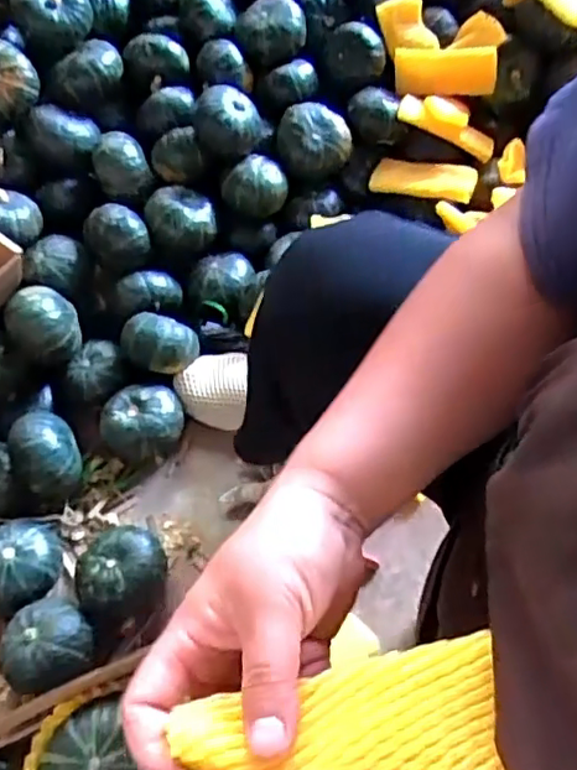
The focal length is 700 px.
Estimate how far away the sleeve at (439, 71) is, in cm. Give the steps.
Opposite edges: (394, 73), (497, 71)
True size ≈ 14.4 cm
Apparent size = √((497 - 394)² + (73 - 71)²) = 103 px
Depth = focal length · true size / apparent size = 700 · 14.4 / 103 = 97.9 cm
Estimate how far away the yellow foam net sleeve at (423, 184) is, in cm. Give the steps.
Opposite edges: (370, 175), (475, 186)
True size ≈ 14.5 cm
Apparent size = √((475 - 370)² + (186 - 175)²) = 106 px
Depth = focal length · true size / apparent size = 700 · 14.5 / 106 = 95.8 cm
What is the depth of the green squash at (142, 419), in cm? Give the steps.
Opposite edges: (98, 424), (185, 424)
True size ≈ 10.5 cm
Apparent size = 185 - 98 = 87 px
Depth = focal length · true size / apparent size = 700 · 10.5 / 87 = 84.5 cm
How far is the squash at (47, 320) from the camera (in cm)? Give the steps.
Opposite edges: (42, 285), (42, 365)
True size ≈ 9.6 cm
Apparent size = 365 - 285 = 80 px
Depth = focal length · true size / apparent size = 700 · 9.6 / 80 = 84.0 cm
